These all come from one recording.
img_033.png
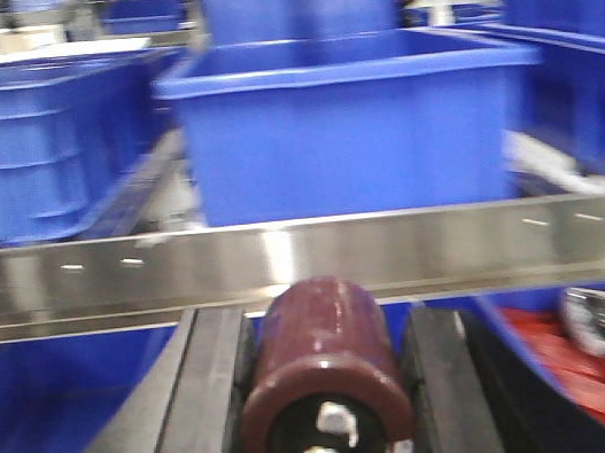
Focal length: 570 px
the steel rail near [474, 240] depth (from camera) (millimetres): 583
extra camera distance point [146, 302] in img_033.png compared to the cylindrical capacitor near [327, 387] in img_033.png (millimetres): 508
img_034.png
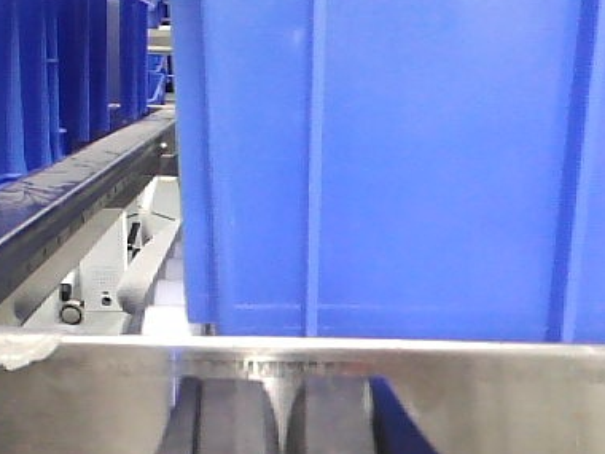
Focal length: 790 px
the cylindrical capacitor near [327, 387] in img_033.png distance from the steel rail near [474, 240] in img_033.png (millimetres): 517
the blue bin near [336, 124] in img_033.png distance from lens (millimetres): 559
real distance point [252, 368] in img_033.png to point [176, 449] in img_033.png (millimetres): 26
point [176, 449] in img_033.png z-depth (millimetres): 79
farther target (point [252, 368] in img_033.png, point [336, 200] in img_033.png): point [336, 200] in img_033.png
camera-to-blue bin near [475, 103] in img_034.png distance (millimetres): 227
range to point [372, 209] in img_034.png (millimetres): 236
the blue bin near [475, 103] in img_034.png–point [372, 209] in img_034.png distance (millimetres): 43
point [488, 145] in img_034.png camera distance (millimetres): 232
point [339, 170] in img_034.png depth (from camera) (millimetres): 233
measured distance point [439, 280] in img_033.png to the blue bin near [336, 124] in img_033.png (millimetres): 196
